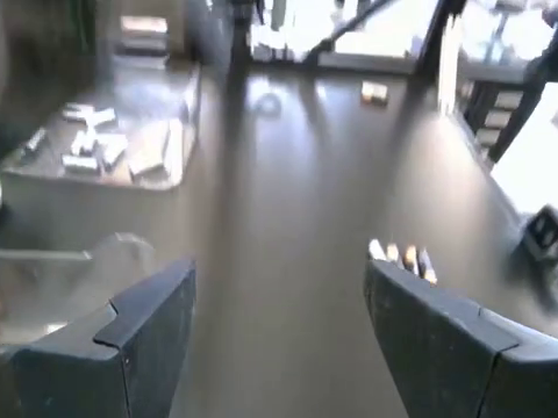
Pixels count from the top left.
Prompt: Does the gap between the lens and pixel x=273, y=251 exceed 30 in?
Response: nope

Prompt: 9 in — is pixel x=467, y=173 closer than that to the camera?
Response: nope

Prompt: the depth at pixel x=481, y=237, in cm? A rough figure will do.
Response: Close to 43 cm.

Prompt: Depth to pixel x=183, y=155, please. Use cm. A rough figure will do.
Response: 49 cm or so.

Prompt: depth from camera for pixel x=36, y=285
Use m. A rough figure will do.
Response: Roughly 0.33 m from the viewpoint.

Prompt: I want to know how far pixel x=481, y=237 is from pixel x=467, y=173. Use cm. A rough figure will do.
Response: Roughly 12 cm in a straight line.

